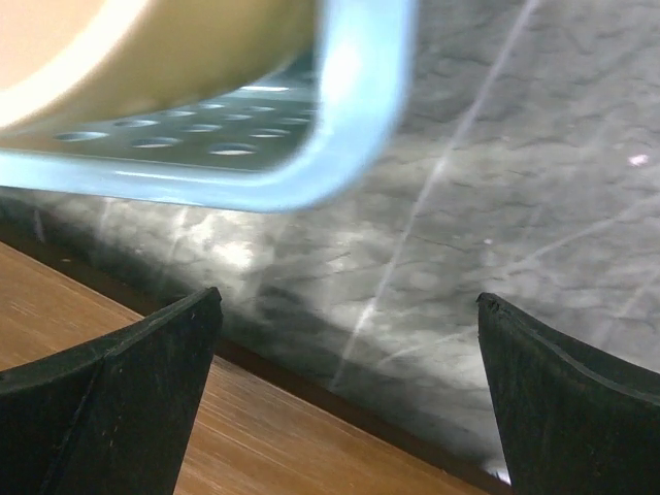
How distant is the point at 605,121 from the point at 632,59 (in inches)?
0.66

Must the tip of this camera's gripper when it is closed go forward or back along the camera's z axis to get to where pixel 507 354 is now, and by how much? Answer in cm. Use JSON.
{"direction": "back", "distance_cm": 3.5}

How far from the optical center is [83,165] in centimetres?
7.0

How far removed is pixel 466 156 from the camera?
5.29 inches

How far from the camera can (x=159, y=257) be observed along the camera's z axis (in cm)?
17.7

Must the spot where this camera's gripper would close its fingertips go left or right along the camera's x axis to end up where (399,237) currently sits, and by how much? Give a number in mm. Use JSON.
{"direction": "right", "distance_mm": 18}

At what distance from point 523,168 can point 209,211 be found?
0.352 ft

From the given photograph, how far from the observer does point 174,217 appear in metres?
0.169

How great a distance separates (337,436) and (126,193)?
0.379 ft

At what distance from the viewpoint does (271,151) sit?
0.069m

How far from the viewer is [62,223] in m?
0.183

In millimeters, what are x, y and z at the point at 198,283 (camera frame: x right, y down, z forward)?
(-50, 14, 176)

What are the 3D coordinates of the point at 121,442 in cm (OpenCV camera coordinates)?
(-4.3, 4.0, 9.4)

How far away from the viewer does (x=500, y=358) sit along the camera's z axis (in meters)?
0.120

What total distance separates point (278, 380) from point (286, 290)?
0.032 m

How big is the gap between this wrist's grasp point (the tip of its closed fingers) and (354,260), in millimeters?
16

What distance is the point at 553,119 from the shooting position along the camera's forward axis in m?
0.124

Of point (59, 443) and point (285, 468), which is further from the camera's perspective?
point (285, 468)

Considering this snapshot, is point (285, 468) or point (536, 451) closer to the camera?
point (536, 451)

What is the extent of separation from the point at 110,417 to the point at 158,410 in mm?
20

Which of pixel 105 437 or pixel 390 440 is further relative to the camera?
pixel 390 440

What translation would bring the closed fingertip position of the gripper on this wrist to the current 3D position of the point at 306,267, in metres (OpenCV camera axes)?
(-0.013, -0.011, 0.013)

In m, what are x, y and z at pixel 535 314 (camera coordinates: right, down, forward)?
(0.069, 0.022, 0.146)

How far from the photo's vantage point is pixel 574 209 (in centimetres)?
13.1

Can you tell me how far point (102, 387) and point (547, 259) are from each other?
12.6 cm

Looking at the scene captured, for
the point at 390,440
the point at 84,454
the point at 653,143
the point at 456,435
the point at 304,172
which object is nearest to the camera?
the point at 304,172

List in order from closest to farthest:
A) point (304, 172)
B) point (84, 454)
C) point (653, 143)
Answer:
point (304, 172), point (84, 454), point (653, 143)
